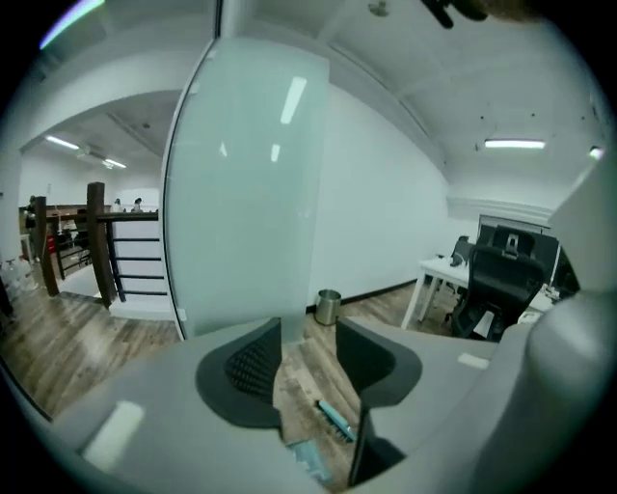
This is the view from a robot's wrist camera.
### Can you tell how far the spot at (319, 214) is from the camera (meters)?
1.317 meters

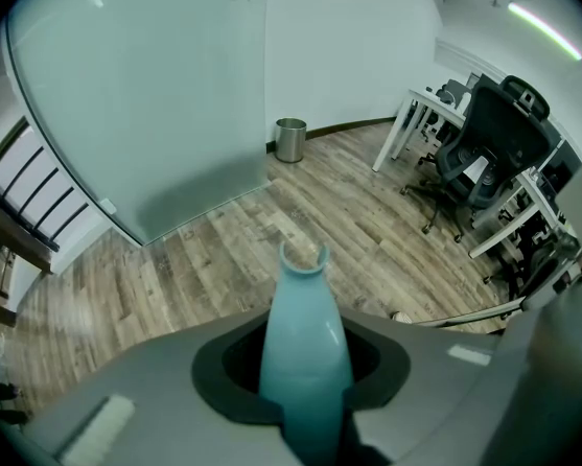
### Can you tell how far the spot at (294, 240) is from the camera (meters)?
0.840 meters

